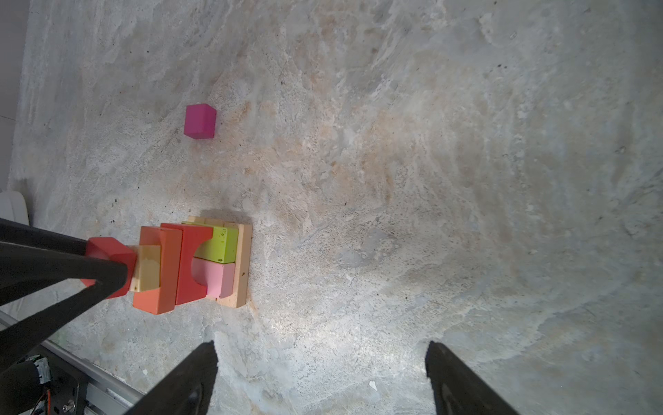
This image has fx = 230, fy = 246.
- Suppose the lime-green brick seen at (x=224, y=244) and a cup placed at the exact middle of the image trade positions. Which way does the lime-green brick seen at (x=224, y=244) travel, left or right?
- right
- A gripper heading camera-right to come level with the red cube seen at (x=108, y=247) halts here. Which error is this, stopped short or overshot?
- overshot
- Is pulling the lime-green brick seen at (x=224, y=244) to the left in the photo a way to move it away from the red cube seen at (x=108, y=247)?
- no
